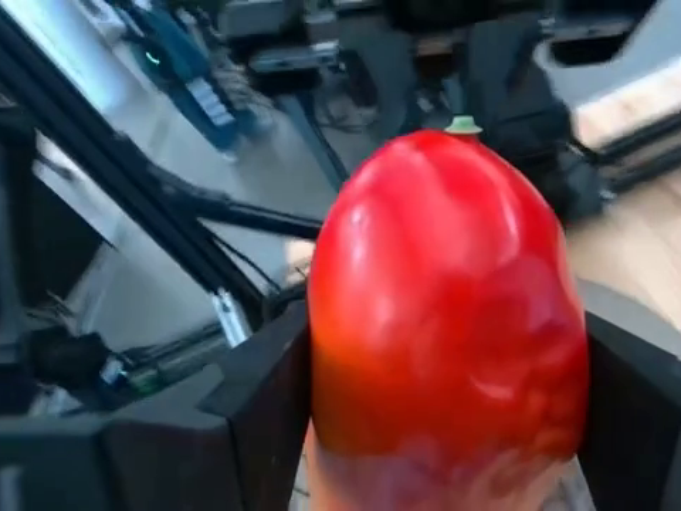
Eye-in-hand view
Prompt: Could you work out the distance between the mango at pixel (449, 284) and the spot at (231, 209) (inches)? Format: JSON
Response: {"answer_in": 15.8}

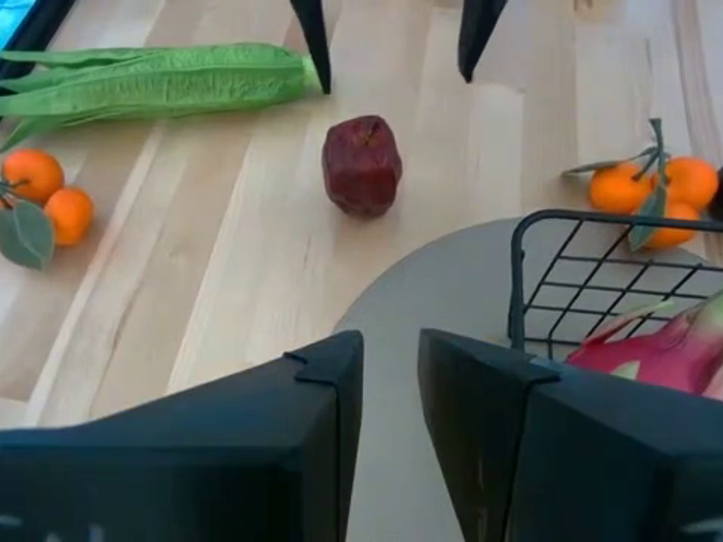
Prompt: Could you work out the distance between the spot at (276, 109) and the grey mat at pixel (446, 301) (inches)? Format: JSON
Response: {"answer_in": 9.3}

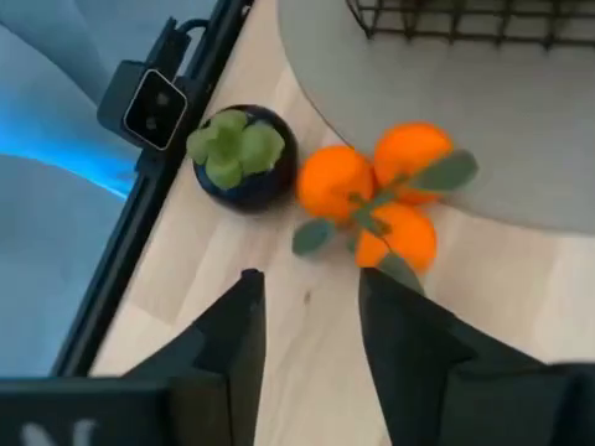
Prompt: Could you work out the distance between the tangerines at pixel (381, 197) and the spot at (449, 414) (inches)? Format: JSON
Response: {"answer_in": 6.0}

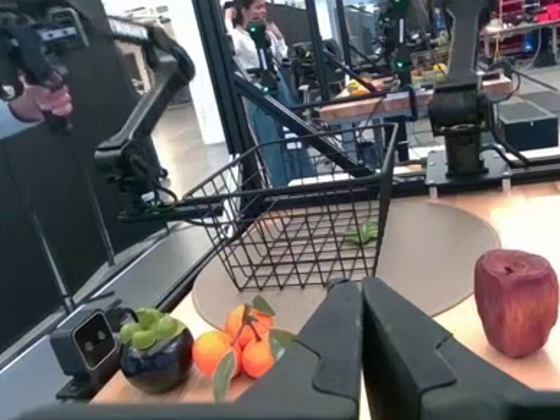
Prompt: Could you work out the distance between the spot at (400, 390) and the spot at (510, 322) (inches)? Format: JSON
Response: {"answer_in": 11.4}

